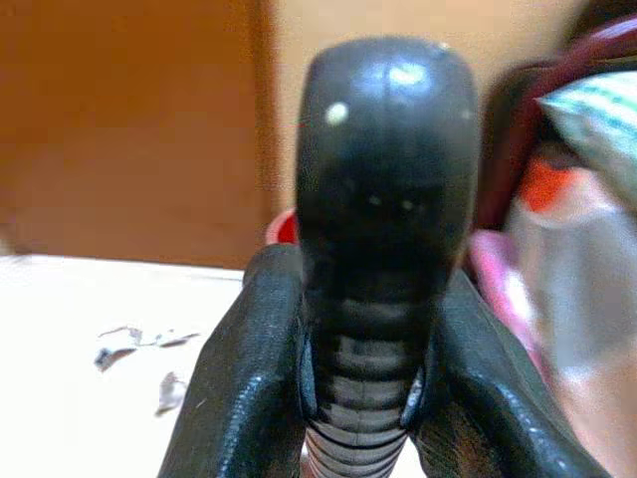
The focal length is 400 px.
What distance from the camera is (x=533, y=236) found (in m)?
0.671

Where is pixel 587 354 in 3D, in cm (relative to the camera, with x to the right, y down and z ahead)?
(34.5, 15.7, 52.1)

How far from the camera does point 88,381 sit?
0.912 meters

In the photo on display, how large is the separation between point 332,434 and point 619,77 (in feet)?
2.336

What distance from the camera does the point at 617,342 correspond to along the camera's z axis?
1.572 feet

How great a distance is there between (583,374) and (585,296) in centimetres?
10.2

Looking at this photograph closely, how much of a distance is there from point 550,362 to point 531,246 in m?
0.192

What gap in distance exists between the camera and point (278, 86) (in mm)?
836

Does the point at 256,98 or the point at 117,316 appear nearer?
the point at 256,98

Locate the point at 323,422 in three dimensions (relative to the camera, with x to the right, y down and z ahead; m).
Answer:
(0.001, 0.033, 0.069)

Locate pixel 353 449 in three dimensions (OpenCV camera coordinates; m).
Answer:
(0.006, 0.039, 0.072)

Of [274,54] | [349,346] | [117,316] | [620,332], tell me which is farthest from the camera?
[117,316]

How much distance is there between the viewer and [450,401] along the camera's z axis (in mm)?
59

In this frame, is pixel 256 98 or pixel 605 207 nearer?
pixel 605 207

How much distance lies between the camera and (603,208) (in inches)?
21.13

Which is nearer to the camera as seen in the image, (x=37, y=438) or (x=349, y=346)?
(x=349, y=346)

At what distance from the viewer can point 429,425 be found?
6.6 cm

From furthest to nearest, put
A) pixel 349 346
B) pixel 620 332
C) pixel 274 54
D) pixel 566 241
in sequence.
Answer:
pixel 274 54, pixel 566 241, pixel 620 332, pixel 349 346

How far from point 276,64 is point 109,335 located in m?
0.752

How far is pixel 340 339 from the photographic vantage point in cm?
6.0

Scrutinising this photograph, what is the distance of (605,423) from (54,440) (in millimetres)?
963

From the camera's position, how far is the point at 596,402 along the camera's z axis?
49.4cm

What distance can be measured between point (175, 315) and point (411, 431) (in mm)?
1074
